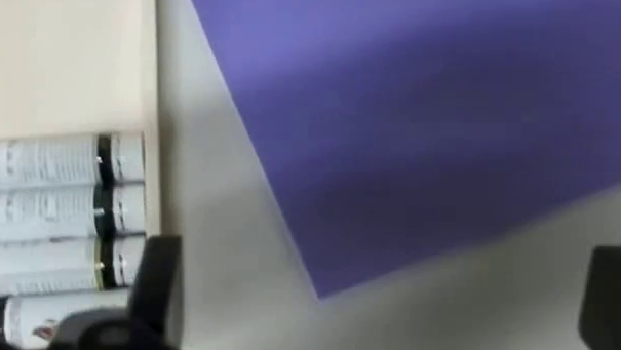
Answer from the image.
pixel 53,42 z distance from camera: 361 millimeters
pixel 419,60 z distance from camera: 379 millimeters
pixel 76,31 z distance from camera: 363 millimeters
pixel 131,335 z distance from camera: 114 millimeters
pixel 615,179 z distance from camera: 375 millimeters
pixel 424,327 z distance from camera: 350 millimeters
